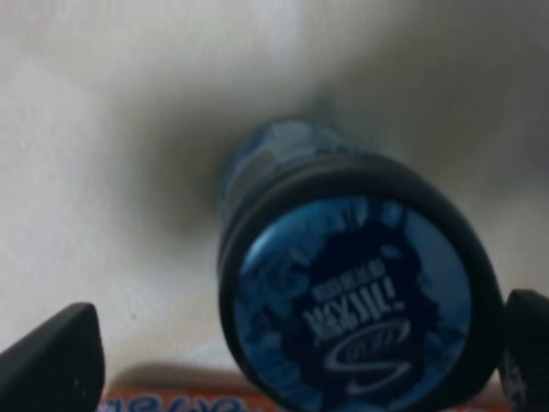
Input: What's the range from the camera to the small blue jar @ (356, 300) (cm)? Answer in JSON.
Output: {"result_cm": 8.7}
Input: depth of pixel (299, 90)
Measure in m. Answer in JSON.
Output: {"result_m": 0.156}
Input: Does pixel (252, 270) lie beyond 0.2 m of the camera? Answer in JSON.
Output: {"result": false}
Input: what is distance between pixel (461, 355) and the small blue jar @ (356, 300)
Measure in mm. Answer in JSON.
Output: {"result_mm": 21}
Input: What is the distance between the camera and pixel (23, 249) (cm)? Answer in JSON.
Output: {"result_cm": 15.8}
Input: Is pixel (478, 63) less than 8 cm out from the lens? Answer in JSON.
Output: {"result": false}
